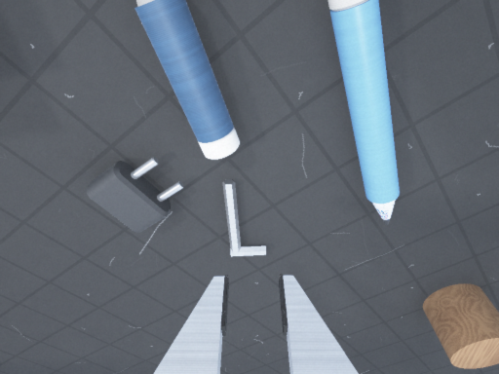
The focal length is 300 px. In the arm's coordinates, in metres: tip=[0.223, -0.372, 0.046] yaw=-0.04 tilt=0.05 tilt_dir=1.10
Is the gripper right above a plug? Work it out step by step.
Plug: pixel (132, 195)
Where the gripper would land: (250, 190)
Gap right in the picture ≈ -0.063 m
Gap up in the picture ≈ 0.012 m
Picture right, in the arm's axes = (cos(yaw), sin(yaw)) = (cos(-0.04), sin(-0.04)) = (0.999, -0.040)
Picture up, in the arm's axes = (-sin(yaw), cos(yaw)) = (0.040, 0.999)
Move = gap right × picture right + gap up × picture up = -0.063 × (0.999, -0.040) + 0.012 × (0.040, 0.999) = (-0.062, 0.015) m
Goal = tip + move = (0.223, -0.372) + (-0.062, 0.015) = (0.161, -0.357) m
Distance to move = √((-0.062)² + 0.015²) = 0.064 m
Lined up (within 0.02 m)? 0.064 ≥ 0.02, so no
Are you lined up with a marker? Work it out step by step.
Marker: pixel (189, 73)
Where the gripper would land: (250, 190)
Gap right in the picture ≈ -0.023 m
Gap up in the picture ≈ 0.074 m
Picture right, in the arm's axes = (cos(yaw), sin(yaw)) = (cos(-0.04), sin(-0.04)) = (0.999, -0.040)
Picture up, in the arm's axes = (-sin(yaw), cos(yaw)) = (0.040, 0.999)
Move = gap right × picture right + gap up × picture up = -0.023 × (0.999, -0.040) + 0.074 × (0.040, 0.999) = (-0.020, 0.075) m
Goal = tip + move = (0.223, -0.372) + (-0.020, 0.075) = (0.203, -0.297) m
Distance to move = √((-0.020)² + 0.075²) = 0.078 m
Lined up (within 0.02 m)? 0.078 ≥ 0.02, so no
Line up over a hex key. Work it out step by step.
Hex key: pixel (234, 224)
Where the gripper would land: (250, 190)
Gap right in the picture ≈ -0.010 m
Gap up in the picture ≈ -0.020 m
Picture right, in the arm's axes = (cos(yaw), sin(yaw)) = (cos(-0.04), sin(-0.04)) = (0.999, -0.040)
Picture up, in the arm's axes = (-sin(yaw), cos(yaw)) = (0.040, 0.999)
Move = gap right × picture right + gap up × picture up = -0.010 × (0.999, -0.040) + (-0.020) × (0.040, 0.999) = (-0.011, -0.020) m
Goal = tip + move = (0.223, -0.372) + (-0.011, -0.020) = (0.212, -0.392) m
Distance to move = √((-0.011)² + (-0.020)²) = 0.023 m
Already lined up (within 0.02 m)? 0.023 ≥ 0.02, so no
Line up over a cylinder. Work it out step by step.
Cylinder: pixel (465, 324)
Where the gripper would land: (250, 190)
Gap right in the picture ≈ 0.152 m
Gap up in the picture ≈ -0.102 m
Picture right, in the arm's axes = (cos(yaw), sin(yaw)) = (cos(-0.04), sin(-0.04)) = (0.999, -0.040)
Picture up, in the arm's axes = (-sin(yaw), cos(yaw)) = (0.040, 0.999)
Move = gap right × picture right + gap up × picture up = 0.152 × (0.999, -0.040) + (-0.102) × (0.040, 0.999) = (0.148, -0.108) m
Goal = tip + move = (0.223, -0.372) + (0.148, -0.108) = (0.371, -0.480) m
Distance to move = √(0.148² + (-0.108)²) = 0.183 m
Already lined up (within 0.02 m)? 0.183 ≥ 0.02, so no
